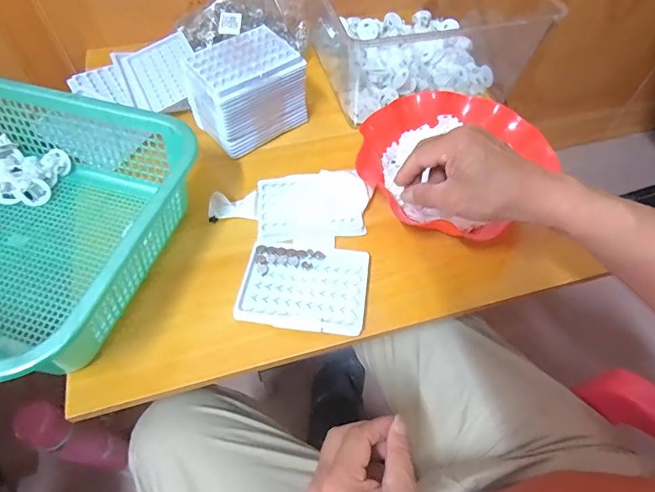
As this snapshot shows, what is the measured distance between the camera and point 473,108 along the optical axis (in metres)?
0.56

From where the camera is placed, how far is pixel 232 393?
1.712 feet

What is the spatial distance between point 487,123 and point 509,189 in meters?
0.26

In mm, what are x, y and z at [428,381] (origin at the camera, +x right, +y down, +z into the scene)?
(121, 162, 506)

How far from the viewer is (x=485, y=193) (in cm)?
35.1

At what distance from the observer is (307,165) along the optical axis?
580mm

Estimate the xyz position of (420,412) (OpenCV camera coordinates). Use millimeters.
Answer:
(110, 197, 498)

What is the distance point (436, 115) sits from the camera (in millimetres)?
559

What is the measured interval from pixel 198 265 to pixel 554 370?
0.83 m

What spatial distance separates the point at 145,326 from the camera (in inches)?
17.47

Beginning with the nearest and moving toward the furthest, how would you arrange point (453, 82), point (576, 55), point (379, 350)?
1. point (379, 350)
2. point (453, 82)
3. point (576, 55)

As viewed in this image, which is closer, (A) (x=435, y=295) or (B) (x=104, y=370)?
(B) (x=104, y=370)

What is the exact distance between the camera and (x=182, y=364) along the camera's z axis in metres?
0.43

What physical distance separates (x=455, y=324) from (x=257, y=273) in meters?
0.25

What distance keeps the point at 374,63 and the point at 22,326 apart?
0.56 meters

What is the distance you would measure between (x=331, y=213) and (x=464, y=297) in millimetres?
181

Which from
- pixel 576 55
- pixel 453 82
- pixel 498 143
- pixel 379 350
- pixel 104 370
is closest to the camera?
pixel 498 143

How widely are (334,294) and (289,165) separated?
0.691ft

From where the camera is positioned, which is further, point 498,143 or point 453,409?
point 453,409

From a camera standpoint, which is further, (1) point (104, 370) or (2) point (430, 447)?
(2) point (430, 447)

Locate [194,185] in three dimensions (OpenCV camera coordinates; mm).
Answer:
(-172, -78, 552)

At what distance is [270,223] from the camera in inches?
19.97

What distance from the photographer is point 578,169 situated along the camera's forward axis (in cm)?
135.8
